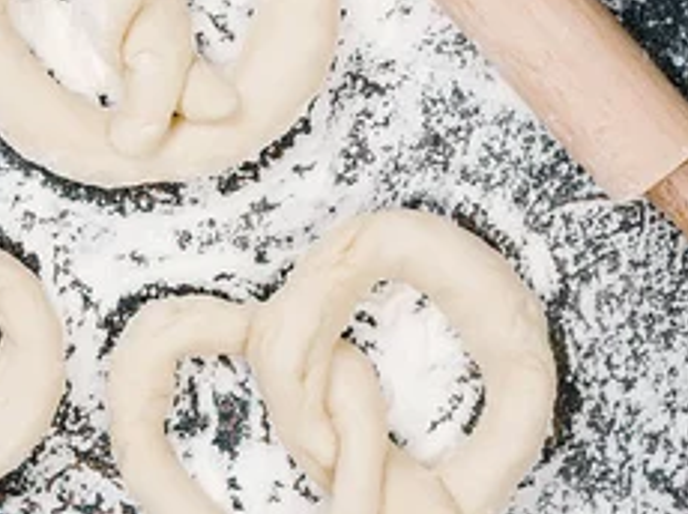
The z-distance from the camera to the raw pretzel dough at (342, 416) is 59.1 cm.
